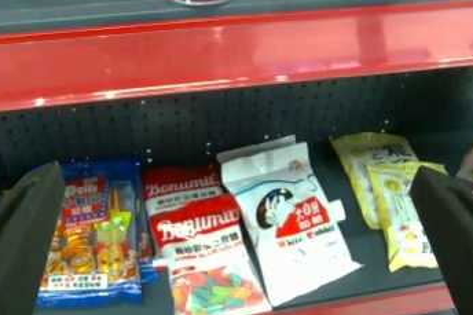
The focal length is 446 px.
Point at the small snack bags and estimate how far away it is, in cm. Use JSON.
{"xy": [283, 220], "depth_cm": 62.5}
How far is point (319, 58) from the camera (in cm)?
26.6
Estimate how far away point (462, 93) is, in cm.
75.7
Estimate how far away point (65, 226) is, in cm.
62.3
